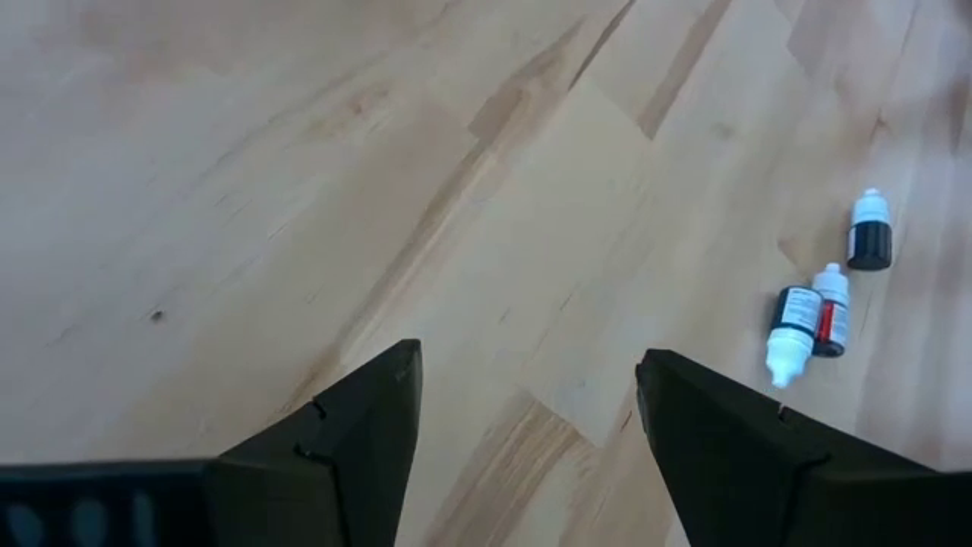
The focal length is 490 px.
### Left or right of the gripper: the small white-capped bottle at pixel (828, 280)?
Right!

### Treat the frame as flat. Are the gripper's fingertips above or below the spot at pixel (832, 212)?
The gripper's fingertips appear below the spot at pixel (832, 212) in the frame.

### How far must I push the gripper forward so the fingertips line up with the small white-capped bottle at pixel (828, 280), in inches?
5.1 inches or so.

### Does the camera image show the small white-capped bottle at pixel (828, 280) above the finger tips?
Yes.

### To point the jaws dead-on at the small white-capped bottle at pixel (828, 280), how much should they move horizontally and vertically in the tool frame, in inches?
You'd move 6.2 inches to the right and 1.1 inches down.

